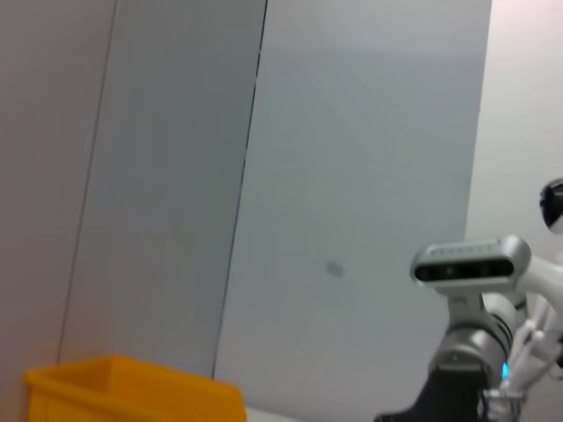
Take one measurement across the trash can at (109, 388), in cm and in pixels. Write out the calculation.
True size ~ 22.3 cm
Opposite edges: (27, 388), (237, 388)
Apparent size = 237 - 27 = 210 px
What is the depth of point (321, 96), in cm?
97.0
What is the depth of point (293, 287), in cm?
95.4
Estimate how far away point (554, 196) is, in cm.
202.5
